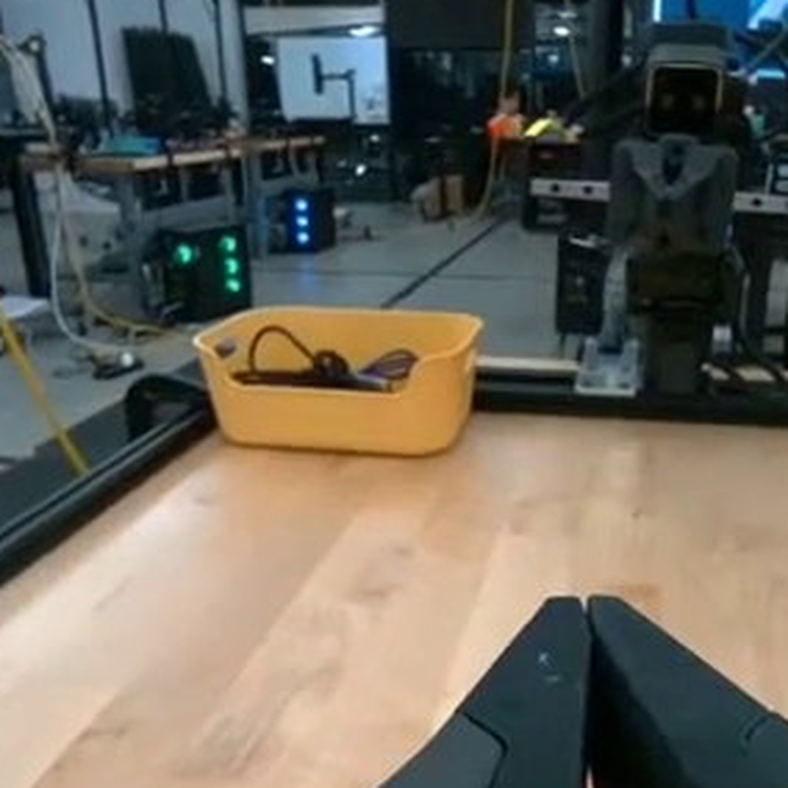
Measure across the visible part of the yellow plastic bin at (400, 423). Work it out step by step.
Real size ≈ 19.5 cm
Edges: (207, 374), (474, 385)
Size in pixels = √((474 − 207)² + (385 − 374)²) = 267 px
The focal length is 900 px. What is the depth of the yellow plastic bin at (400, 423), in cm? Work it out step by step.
Distance from the camera = focal length × real size / size in pixels = 900 × 19.5 / 267 = 65.7 cm
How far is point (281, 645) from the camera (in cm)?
43.2
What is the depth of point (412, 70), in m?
5.496
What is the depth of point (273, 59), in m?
5.237
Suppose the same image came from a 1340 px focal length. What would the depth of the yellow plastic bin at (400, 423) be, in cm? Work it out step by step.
Distance from the camera = focal length × real size / size in pixels = 1340 × 19.5 / 267 = 97.9 cm
